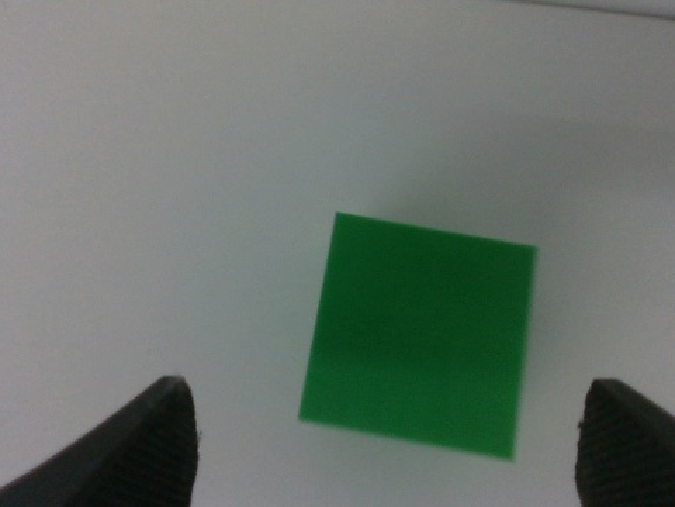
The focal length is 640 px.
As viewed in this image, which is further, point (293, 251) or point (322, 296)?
point (293, 251)

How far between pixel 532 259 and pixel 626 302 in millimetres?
64

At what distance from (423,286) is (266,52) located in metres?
0.10

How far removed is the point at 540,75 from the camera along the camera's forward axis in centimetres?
20.5

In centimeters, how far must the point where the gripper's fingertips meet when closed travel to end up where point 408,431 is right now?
2.6

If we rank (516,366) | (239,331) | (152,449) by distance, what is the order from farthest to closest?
1. (239,331)
2. (516,366)
3. (152,449)

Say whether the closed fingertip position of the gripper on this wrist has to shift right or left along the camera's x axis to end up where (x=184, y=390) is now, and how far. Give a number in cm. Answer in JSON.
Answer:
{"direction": "left", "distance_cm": 3.6}

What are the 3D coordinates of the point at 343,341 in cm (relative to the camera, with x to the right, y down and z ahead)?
(0.1, 2.0, 14.5)

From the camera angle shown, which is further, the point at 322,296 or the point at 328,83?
the point at 328,83

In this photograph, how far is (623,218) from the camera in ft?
0.65

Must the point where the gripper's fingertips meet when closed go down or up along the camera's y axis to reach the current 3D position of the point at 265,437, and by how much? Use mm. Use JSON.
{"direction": "down", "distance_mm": 24}

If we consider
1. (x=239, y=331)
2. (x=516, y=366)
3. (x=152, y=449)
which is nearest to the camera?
(x=152, y=449)

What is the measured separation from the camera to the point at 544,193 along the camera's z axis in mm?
199

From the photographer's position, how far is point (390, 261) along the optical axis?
0.15 metres

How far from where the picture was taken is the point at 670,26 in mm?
207

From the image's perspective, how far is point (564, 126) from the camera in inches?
7.97

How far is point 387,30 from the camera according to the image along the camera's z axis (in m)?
0.21

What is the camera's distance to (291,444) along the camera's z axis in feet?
0.63

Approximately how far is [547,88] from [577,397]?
98 millimetres

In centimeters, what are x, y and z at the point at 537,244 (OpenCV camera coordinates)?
(6.3, -0.3, 19.7)

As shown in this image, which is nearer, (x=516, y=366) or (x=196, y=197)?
(x=516, y=366)

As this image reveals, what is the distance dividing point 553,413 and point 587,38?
12.0 centimetres

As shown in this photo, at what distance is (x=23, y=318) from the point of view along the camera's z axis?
0.20 metres

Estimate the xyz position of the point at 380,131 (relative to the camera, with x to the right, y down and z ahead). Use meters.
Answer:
(0.014, -0.039, 0.203)

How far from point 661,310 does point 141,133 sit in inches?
6.76

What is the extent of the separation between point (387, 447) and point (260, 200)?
0.279 ft

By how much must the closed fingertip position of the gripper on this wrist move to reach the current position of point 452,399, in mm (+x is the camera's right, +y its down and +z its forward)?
(16, 1, 24)
